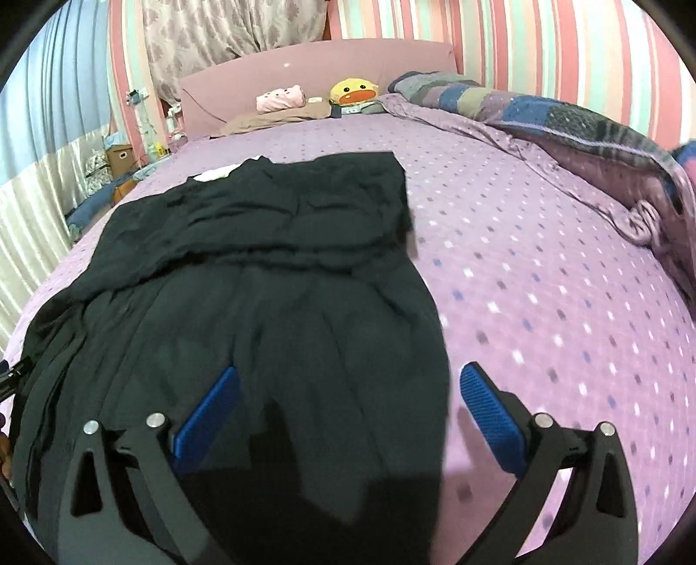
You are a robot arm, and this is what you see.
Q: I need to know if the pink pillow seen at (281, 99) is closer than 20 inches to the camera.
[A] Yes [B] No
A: [B]
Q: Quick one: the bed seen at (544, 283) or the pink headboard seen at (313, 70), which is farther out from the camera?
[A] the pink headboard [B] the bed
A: [A]
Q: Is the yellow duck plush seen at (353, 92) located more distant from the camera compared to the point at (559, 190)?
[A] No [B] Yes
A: [B]
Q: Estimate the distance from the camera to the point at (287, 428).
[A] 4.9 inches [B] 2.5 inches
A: [A]
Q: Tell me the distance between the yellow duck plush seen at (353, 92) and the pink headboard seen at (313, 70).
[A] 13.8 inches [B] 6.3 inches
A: [A]
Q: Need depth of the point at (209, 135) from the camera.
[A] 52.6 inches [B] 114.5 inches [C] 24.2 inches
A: [A]
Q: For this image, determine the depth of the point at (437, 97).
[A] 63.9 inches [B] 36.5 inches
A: [B]
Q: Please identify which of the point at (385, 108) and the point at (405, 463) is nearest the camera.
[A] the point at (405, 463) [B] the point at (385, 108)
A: [A]
